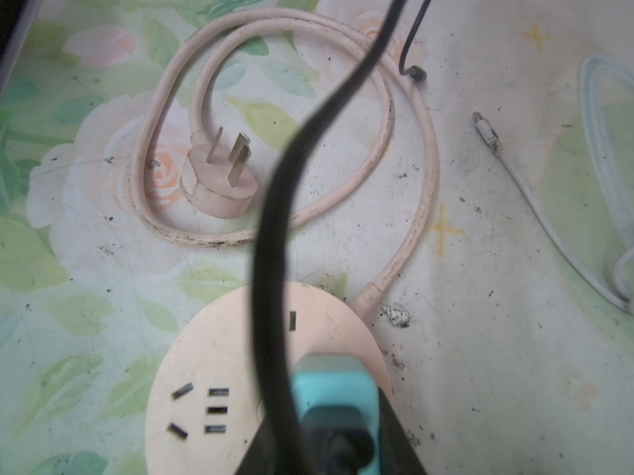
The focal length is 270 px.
Query: Which side edge of the frame is the round pink socket at pixel (204, 370) closest to: right or left?
Result: left
Query: Which side of the three-pin plug at pixel (221, 181) would you tap to send it toward the middle of the picture, left or right?
Result: left
Query: On which side of the three-pin plug at pixel (221, 181), right or left as the camera sees it, should a brace go so it doesn't tip when the gripper pulls it sideways?
Result: right
